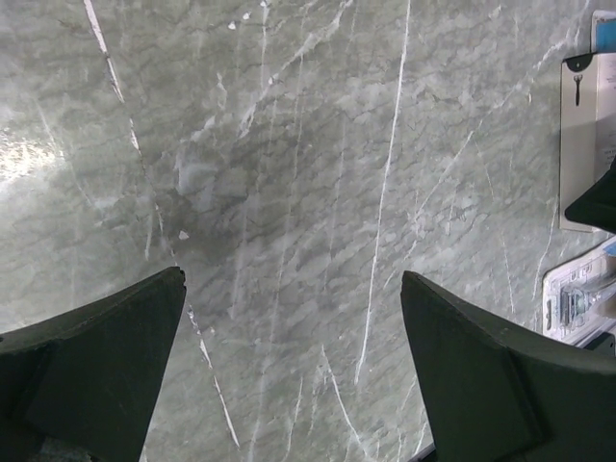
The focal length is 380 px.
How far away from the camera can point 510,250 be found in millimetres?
359

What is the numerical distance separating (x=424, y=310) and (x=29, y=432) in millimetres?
102

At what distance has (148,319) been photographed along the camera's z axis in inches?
4.56

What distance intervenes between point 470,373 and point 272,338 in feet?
0.59

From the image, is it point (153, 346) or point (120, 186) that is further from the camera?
point (120, 186)

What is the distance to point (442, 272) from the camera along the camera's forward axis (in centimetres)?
31.8

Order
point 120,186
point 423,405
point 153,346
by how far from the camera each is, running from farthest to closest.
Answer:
point 423,405
point 120,186
point 153,346

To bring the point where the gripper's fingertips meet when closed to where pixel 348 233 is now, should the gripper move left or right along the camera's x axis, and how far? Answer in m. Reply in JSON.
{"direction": "right", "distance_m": 0.036}

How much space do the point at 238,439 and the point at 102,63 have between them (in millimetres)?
236

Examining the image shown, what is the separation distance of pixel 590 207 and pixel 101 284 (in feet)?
1.32

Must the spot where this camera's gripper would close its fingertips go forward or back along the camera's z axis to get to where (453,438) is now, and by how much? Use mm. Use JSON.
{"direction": "back", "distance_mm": 55}

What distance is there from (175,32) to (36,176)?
10.1cm

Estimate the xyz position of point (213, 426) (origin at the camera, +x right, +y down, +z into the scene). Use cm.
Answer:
(-6.0, 12.3, 23.8)

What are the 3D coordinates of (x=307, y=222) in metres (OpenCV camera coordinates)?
(0.001, -0.007, 0.250)

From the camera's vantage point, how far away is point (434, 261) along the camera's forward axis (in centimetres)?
31.2

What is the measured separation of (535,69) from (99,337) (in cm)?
40.2

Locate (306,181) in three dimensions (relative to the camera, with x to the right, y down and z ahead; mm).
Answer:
(0, -34, 246)

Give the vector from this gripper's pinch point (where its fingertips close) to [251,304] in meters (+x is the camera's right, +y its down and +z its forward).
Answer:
(-0.029, 0.027, 0.090)

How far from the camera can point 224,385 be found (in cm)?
23.8

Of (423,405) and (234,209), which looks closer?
(234,209)

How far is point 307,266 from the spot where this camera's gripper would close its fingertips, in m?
0.11

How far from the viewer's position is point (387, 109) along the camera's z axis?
26.9 cm

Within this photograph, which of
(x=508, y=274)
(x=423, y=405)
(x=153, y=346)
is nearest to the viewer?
(x=153, y=346)

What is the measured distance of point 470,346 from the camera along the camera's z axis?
0.282 ft

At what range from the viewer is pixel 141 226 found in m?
0.20

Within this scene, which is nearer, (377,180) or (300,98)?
(300,98)

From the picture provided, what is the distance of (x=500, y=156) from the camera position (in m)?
0.34
